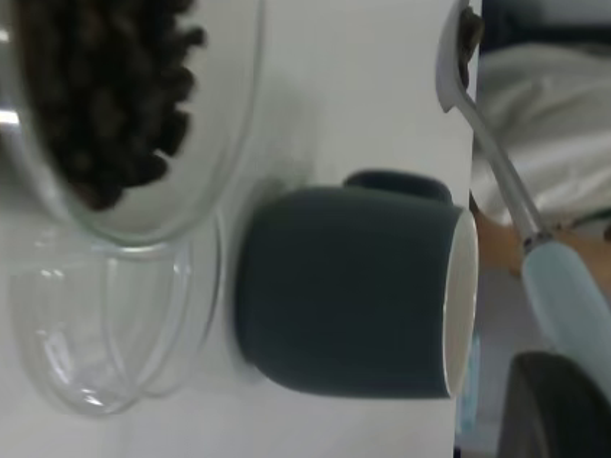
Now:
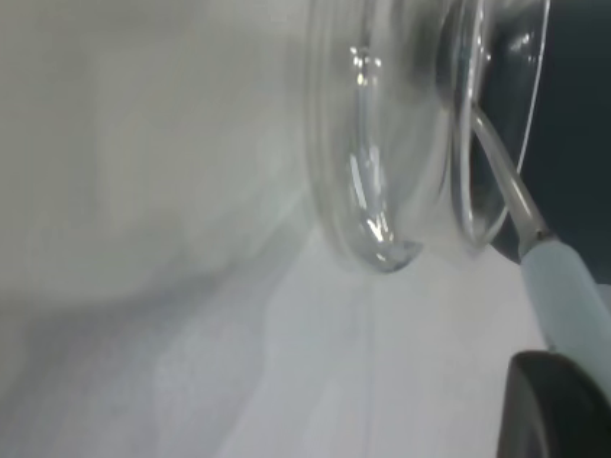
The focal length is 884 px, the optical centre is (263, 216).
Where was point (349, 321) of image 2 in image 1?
out of view
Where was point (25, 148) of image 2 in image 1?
out of view
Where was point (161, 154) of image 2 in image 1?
out of view
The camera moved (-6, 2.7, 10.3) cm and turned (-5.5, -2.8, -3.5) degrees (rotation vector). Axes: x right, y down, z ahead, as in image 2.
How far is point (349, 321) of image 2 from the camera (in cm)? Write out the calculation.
Match in image 1: out of view, so can't triangulate
Depth by eye ≈ 21.5 cm
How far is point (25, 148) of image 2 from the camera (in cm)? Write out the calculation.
Match in image 1: out of view, so can't triangulate
Depth by eye ≈ 9.8 cm
